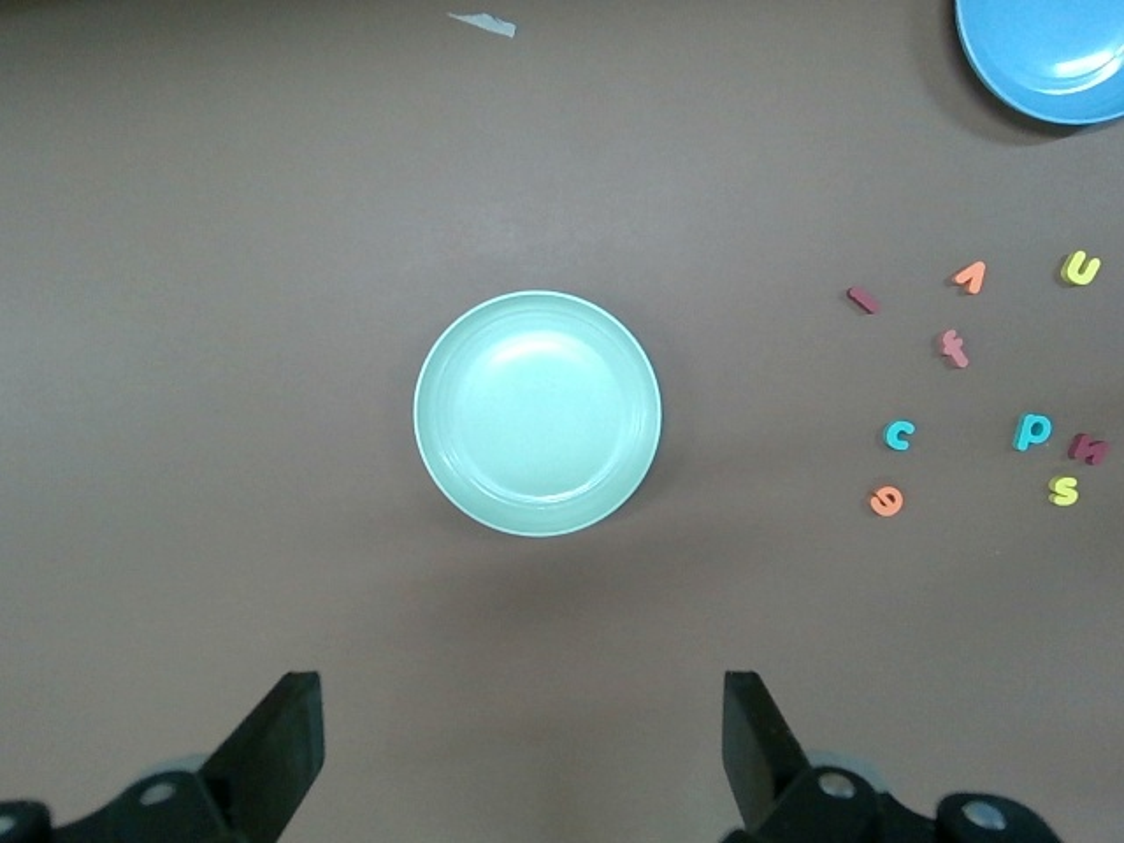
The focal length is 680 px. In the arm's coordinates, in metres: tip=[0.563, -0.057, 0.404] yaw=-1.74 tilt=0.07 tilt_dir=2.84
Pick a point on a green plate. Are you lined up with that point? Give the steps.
Green plate: pixel (536, 399)
Going straight down, the gripper lands at: (559, 427)
Offset right in the image ≈ -0.018 m
Offset up in the image ≈ 0.023 m
Image right, in the arm's axes = (cos(yaw), sin(yaw)) = (cos(-1.74), sin(-1.74)) = (-0.168, -0.986)
Image up, in the arm's axes = (-sin(yaw), cos(yaw)) = (0.986, -0.168)
Move = offset right × image right + offset up × image up = -0.018 × (-0.168, -0.986) + 0.023 × (0.986, -0.168) = (0.026, 0.014) m
Target = tip + move = (0.563, -0.057) + (0.026, 0.014) = (0.589, -0.043) m
Length of the move = √(0.026² + 0.014²) = 0.030 m
Lined up (within 0.02 m)? 0.030 ≥ 0.02, so no
